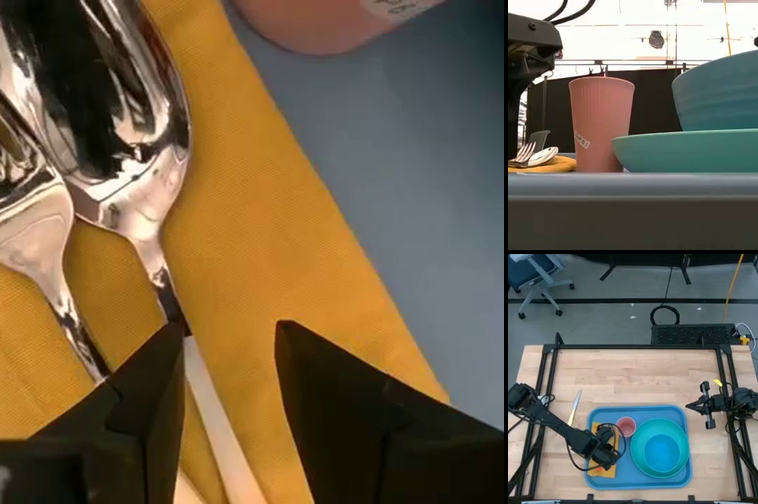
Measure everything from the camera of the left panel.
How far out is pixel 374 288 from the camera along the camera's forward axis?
0.443ft

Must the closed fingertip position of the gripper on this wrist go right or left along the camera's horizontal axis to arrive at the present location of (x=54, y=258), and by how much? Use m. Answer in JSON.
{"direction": "left", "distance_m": 0.042}

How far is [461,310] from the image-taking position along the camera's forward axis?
0.486 feet

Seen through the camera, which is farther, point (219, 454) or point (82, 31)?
point (219, 454)

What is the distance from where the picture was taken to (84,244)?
0.112m

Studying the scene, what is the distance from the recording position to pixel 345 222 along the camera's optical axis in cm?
13.3

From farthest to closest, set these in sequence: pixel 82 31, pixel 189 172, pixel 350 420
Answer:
pixel 189 172, pixel 82 31, pixel 350 420

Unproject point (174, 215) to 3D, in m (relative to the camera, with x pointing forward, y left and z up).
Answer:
(0.120, 0.021, 0.010)

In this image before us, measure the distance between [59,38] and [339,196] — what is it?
0.280ft

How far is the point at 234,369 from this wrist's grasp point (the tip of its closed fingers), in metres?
0.020

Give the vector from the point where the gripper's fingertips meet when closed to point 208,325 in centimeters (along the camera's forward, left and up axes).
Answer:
(1.4, 0.6, 0.0)

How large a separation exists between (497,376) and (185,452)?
0.100m

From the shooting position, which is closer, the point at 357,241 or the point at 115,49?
the point at 115,49

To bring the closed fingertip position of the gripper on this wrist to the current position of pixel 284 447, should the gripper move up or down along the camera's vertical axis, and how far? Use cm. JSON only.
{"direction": "down", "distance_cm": 3.5}

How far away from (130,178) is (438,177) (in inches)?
3.58

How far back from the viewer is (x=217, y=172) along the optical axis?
12.3cm

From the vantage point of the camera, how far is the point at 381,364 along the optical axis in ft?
0.447

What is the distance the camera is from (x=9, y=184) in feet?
0.331

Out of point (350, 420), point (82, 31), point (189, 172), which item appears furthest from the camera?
point (189, 172)

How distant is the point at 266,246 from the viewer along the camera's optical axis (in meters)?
0.127

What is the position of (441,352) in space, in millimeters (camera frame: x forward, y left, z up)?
(148, -57, -31)

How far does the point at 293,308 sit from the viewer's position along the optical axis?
13.0 cm

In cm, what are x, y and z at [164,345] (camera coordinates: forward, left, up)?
(8.9, 1.8, -1.9)

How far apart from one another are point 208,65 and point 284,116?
0.026 meters

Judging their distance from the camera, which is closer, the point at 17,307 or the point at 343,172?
the point at 17,307

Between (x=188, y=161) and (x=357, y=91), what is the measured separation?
0.182 feet
